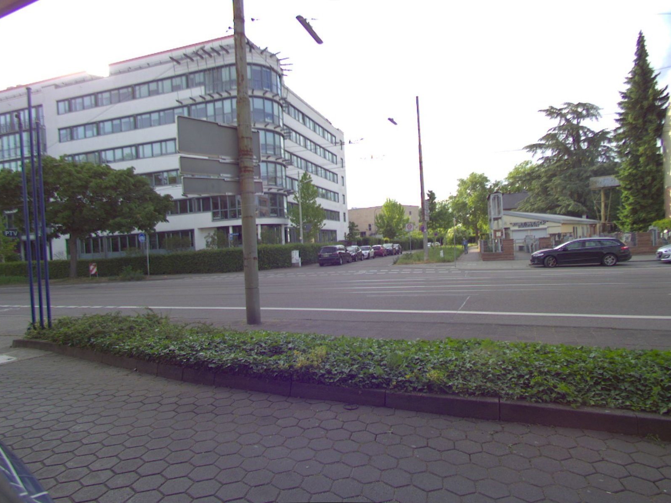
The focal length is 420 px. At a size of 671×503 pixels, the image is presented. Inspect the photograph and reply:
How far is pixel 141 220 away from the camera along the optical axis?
30158 mm

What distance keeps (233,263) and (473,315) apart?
2500cm

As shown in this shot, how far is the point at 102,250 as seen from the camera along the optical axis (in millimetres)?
43795

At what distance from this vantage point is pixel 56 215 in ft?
98.5

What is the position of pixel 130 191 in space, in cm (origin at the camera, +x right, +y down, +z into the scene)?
(-1562, -442, 3196)

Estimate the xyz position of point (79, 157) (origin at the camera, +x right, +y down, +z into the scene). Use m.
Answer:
(-29.11, -10.33, 47.52)

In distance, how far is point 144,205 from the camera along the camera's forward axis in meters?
32.0

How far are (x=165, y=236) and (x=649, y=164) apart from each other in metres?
47.0

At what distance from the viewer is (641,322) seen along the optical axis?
8.13 m

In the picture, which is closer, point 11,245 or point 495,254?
point 495,254

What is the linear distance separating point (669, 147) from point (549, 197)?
123ft

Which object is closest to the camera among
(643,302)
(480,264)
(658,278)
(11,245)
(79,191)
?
(643,302)

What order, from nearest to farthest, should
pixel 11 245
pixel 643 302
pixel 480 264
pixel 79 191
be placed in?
pixel 643 302 → pixel 480 264 → pixel 79 191 → pixel 11 245

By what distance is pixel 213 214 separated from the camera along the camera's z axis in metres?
43.9

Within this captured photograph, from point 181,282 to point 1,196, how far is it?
19.1m

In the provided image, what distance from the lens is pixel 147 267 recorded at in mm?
34715

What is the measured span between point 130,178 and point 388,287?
26.0 metres

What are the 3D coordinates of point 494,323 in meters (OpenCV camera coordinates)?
(3.10, 1.37, 8.18)

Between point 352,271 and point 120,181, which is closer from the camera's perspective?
point 352,271

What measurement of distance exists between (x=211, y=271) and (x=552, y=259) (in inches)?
936

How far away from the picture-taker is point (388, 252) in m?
55.8

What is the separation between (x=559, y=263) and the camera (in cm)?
2300

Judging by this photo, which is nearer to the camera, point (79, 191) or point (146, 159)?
point (79, 191)
